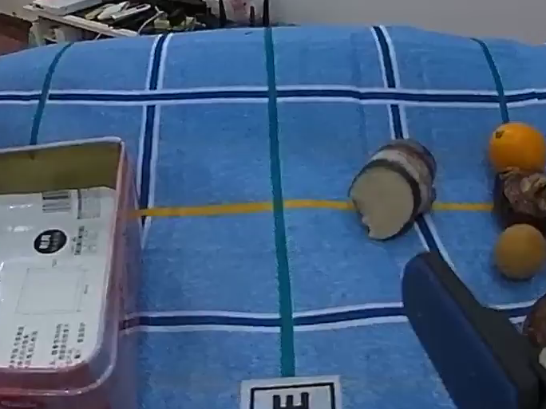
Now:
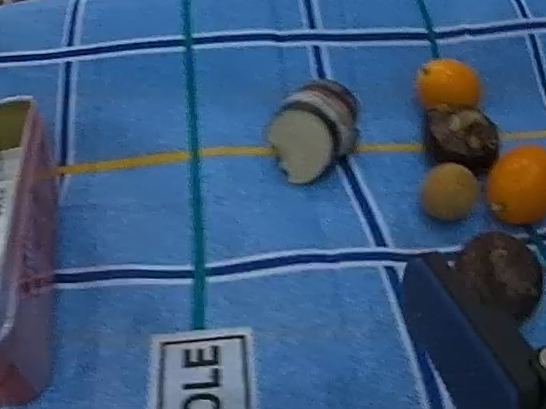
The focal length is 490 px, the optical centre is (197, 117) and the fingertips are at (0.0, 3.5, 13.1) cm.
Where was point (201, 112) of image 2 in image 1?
[284, 163]
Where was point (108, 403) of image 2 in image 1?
out of view
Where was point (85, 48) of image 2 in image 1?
[169, 92]
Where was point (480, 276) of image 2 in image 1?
out of view
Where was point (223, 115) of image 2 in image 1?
[307, 168]
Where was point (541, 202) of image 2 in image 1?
out of view
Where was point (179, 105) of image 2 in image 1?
[263, 156]
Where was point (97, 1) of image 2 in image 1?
[180, 47]
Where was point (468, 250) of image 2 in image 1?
[540, 307]
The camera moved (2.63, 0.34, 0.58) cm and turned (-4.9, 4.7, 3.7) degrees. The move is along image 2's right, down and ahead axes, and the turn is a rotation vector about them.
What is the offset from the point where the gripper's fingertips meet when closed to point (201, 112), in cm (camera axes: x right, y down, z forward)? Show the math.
In image 1: (284, 163)
Lens distortion: small
Corrected for the turn = (284, 163) rotated by (4.9, -4.7, -3.7) degrees = (244, 116)
Disparity in x = 244 - 201 = 43 px
Pixels from centre = 244 - 197 = 47 px
Depth = (focal length · move right - pixels from centre · move ahead) / disparity = (490 · 2.63 - 47 · 0.58) / 43 = (1288.7 - 27.26) / 43 = 1261.44 / 43 = 29.3 cm
Right of the camera = (x - centre x) · depth / focal length = (201 - 197) · 29.3 / 490 = 0.2 cm
Down from the camera = (y - centre y) · depth / focal length = (112 - 117) · 29.3 / 490 = -0.3 cm
From the fingertips = (right, down, depth) - fingertips = (0.2, -0.3, 29.3) - (0.0, 3.5, 13.1) = (0.2, -3.8, 16.2) cm
Between the fingers? no
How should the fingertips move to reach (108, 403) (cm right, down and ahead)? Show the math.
In image 1: out of view, so can't triangulate
Depth ≈ 14.9 cm
Right of the camera ≈ -3.2 cm
Down from the camera ≈ 10.1 cm
From the fingertips = (right, down, depth) - fingertips = (-3.2, 10.1, 14.9) - (0.0, 3.5, 13.1) = (-3.2, 6.6, 1.8) cm
Between the fingers? no
